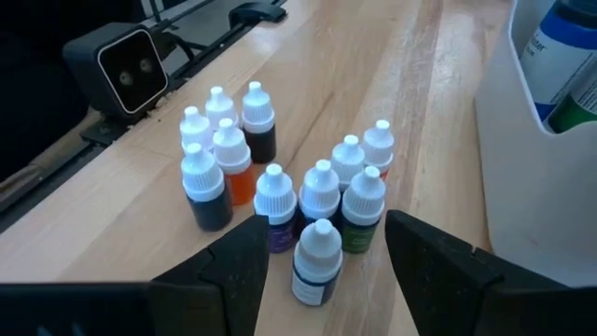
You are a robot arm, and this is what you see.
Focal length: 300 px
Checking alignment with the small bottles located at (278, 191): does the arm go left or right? left
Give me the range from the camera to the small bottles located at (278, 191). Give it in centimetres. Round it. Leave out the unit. 12
